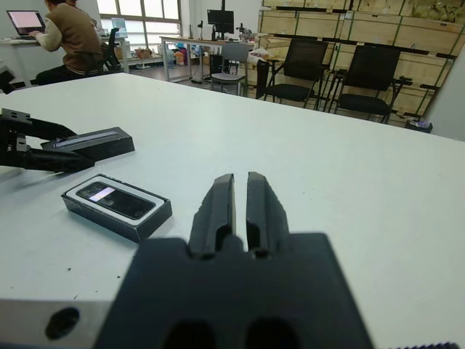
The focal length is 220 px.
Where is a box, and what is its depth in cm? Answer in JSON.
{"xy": [136, 230], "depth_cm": 19.8}
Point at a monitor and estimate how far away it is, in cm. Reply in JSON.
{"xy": [26, 22], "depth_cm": 201.0}
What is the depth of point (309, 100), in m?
2.638
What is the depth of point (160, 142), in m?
0.404
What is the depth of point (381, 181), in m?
0.347
